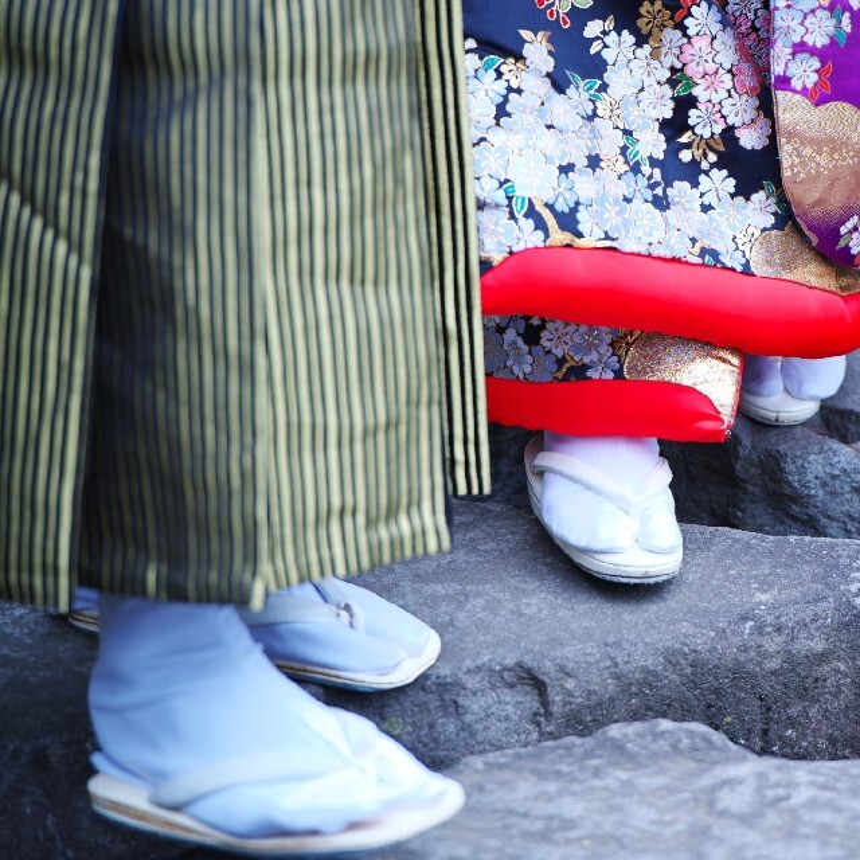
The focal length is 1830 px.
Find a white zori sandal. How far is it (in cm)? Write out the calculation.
Pixel: (284, 845)
Endpoints: (90, 800), (453, 816)
Size in pixels = sqrt((453 - 90)^2 + (816 - 800)^2) = 363 px
True size ≈ 24.5 cm
Depth = focal length * true size / size in pixels = 1830 * 24.5 / 363 = 123.5 cm
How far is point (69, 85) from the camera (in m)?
1.187
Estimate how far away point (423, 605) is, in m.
1.649
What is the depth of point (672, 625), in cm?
163.6
